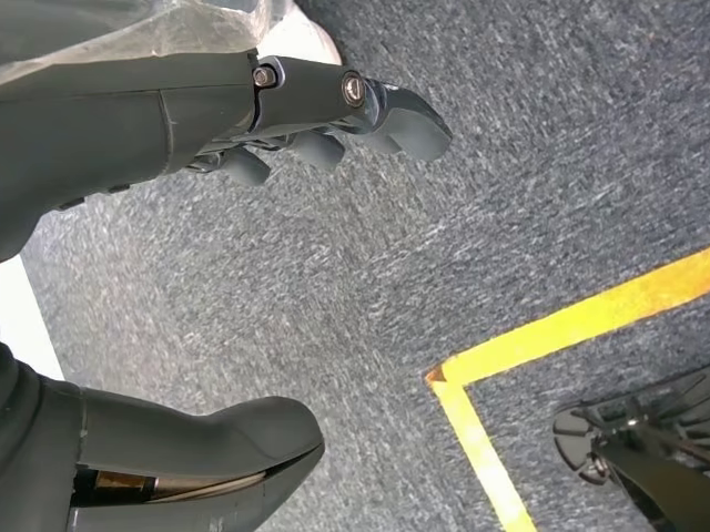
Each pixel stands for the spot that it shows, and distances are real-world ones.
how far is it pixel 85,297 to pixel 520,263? 43.1 inches
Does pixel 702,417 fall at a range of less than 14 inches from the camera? no
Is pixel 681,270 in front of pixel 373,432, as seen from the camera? yes
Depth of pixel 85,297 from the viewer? 47.5 inches
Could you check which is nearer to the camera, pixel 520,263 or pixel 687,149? pixel 687,149
